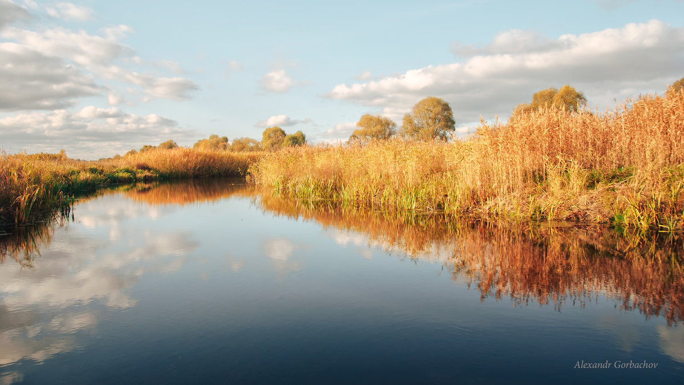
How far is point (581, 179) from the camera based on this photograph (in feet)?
25.3

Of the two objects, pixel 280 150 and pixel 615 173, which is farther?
pixel 280 150

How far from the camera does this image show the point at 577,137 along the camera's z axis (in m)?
9.20

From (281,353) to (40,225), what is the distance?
7.53 meters

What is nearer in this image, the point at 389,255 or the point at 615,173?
the point at 389,255

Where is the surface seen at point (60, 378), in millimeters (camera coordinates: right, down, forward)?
(-1776, 1173, 2512)

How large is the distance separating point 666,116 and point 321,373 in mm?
9598

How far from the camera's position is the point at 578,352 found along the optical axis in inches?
112

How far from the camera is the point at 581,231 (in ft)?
22.3

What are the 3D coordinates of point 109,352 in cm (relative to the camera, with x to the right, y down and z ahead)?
(-165, 113, 281)

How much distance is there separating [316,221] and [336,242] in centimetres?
223

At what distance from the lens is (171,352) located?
282cm

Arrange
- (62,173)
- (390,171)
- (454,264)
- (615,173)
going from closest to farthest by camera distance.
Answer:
(454,264) < (615,173) < (390,171) < (62,173)

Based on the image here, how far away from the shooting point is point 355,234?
719 centimetres

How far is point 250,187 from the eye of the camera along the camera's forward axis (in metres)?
18.4

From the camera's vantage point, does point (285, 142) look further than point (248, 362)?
Yes

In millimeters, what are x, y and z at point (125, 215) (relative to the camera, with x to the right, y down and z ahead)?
(-5196, 560, 9531)

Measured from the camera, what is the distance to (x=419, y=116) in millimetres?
45375

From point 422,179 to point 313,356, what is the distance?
808 cm

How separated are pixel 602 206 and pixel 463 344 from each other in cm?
579

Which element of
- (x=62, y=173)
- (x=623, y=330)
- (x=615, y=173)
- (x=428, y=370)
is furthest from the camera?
(x=62, y=173)

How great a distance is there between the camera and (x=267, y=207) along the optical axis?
36.6ft

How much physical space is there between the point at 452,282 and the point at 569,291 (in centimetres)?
114
